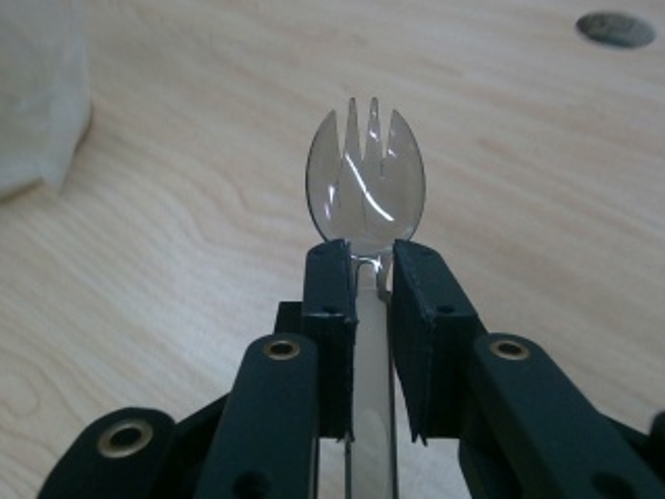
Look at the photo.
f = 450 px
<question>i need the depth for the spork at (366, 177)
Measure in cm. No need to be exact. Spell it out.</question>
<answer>sixteen centimetres</answer>
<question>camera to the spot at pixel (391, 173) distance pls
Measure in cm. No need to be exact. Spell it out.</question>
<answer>sixteen centimetres</answer>
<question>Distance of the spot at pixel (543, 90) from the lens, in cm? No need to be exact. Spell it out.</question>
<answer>twenty-six centimetres</answer>
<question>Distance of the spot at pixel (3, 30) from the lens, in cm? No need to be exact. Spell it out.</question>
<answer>nineteen centimetres</answer>
